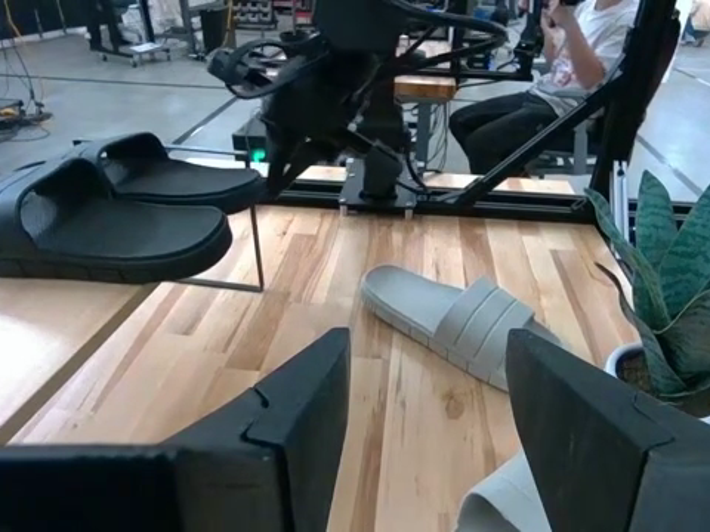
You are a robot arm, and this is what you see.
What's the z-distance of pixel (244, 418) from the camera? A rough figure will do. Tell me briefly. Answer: Approximately 7cm.
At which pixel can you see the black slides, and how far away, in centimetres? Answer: (80, 222), 40cm
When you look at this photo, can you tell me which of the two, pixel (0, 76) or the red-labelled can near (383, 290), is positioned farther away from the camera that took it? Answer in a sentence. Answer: I can't answer that: there isn't a red-labelled can in the photo.
